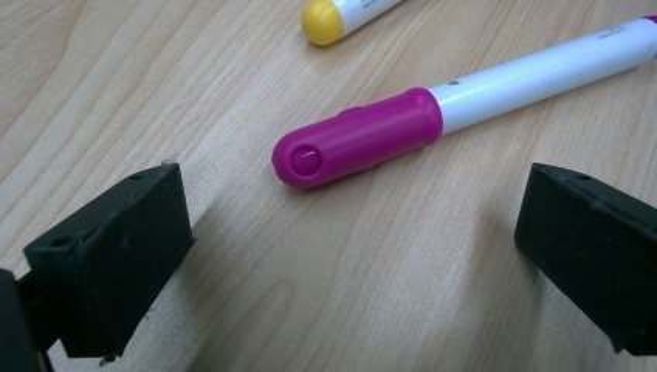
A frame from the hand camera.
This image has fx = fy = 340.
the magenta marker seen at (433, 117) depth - 9.3 centimeters
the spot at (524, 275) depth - 9.2 centimeters
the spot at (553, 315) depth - 8.8 centimeters
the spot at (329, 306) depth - 8.8 centimeters
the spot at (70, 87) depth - 11.3 centimeters
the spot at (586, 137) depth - 10.8 centimeters
